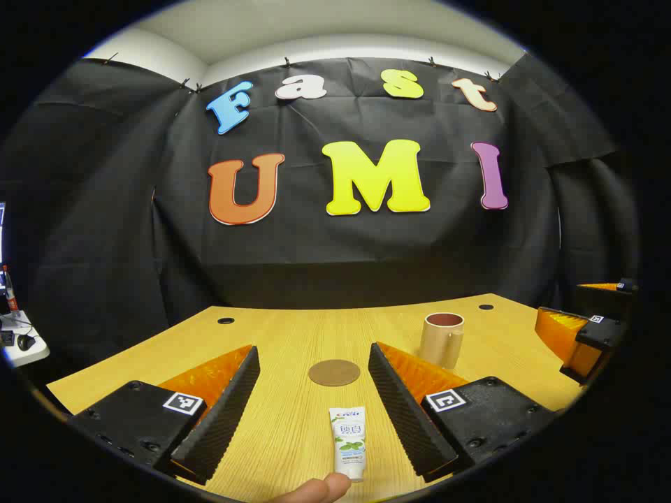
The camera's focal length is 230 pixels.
**Question:** Between the desktop at (x=291, y=418) and the coaster at (x=334, y=372), which is nearer the lens?
**Answer:** desktop

**Question:** For this image, determine the depth of the spot at (x=362, y=137). In millimeters, please. A rough figure will do.
**Answer:** 700

**Question:** Find the depth of the spot at (x=137, y=267). In millimeters, please. A rough figure will do.
**Answer:** 511

**Question:** How far into the scene is the spot at (x=376, y=297), counting from the camera in millimeters? A rough figure will do.
**Answer:** 708

**Question:** What's the range from the camera to the spot at (x=472, y=217) in millimeters? A rough figure will do.
**Answer:** 672

**Question:** How far off is the spot at (x=474, y=300) from whoever took this picture in millimeters? A rough figure will do.
**Answer:** 667

**Question:** What distance is the spot at (x=439, y=291) from the camera at in millimeters? A rough figure will do.
**Answer:** 707

